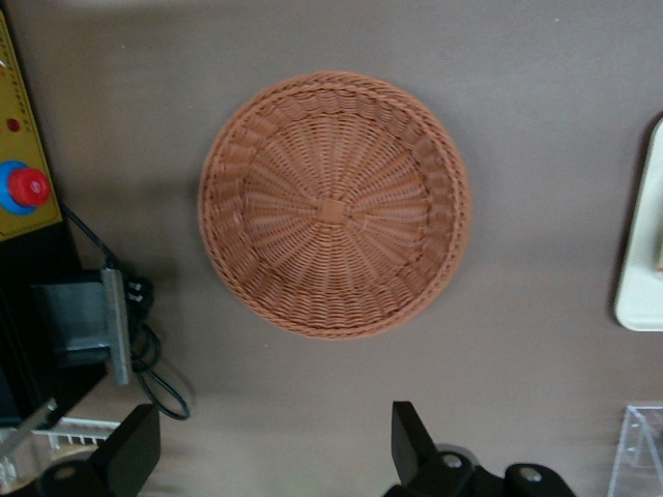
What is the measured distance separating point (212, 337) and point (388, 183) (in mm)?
318

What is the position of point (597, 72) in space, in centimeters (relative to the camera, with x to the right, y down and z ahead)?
(27.6, -19.0, 41.9)

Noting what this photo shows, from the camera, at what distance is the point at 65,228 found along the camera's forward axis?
514mm

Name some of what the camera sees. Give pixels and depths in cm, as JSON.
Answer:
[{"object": "tray", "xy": [642, 300], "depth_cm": 49.0}]

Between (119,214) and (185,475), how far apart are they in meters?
0.431

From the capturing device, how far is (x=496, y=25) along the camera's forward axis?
1.355ft

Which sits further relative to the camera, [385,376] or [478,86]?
[385,376]

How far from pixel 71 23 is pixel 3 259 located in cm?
26.9

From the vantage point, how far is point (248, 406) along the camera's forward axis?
1.936ft

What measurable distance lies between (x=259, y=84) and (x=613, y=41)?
1.223 ft

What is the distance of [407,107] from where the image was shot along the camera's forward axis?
1.283 feet

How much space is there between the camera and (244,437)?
0.610 metres

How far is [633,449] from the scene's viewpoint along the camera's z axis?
0.561 m

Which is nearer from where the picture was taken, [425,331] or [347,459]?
[425,331]

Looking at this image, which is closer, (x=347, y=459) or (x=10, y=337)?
(x=10, y=337)

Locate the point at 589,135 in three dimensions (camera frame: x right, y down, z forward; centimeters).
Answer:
(28.1, -13.0, 43.9)

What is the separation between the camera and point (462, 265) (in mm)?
496

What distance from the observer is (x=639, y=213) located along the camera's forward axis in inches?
17.99
